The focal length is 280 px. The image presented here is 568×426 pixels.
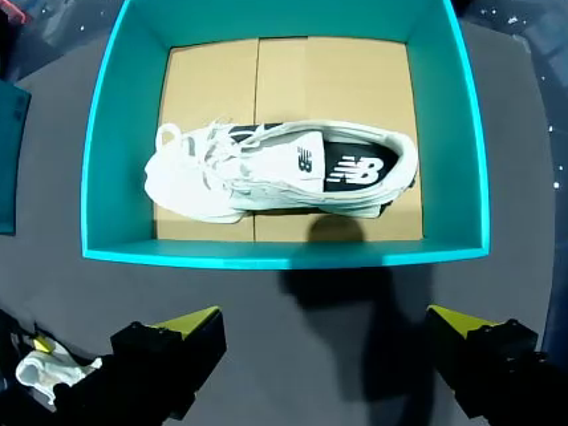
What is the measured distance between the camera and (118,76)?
0.253 meters

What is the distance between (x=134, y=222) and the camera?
0.314 metres

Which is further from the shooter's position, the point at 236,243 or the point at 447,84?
the point at 236,243

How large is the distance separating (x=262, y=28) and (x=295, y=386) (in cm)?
49.4

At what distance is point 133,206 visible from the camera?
31.1 cm

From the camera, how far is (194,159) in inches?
10.87

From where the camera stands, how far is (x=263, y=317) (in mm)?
345

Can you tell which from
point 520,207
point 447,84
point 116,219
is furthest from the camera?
point 520,207

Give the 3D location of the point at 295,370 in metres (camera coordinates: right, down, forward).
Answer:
(0.009, 0.214, 0.339)

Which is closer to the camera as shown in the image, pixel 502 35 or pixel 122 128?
pixel 122 128

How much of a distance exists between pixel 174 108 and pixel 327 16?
23.8 centimetres

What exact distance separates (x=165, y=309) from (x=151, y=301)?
0.93 inches

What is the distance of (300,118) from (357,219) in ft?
0.475

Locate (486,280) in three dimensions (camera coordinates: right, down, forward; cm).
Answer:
(28.6, 10.0, 31.8)

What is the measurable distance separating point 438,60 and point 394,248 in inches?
8.37

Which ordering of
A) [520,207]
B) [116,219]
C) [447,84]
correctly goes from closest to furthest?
[447,84], [116,219], [520,207]

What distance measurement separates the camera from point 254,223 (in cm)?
34.2

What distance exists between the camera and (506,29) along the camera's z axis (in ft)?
2.931

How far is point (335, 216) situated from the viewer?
33.5 centimetres

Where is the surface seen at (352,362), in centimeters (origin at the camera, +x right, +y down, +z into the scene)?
(8.6, 20.3, 33.3)

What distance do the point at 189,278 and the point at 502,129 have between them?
50.6 centimetres

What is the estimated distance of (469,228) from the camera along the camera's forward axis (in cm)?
21.4

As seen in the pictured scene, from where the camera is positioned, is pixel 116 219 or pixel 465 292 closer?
pixel 116 219
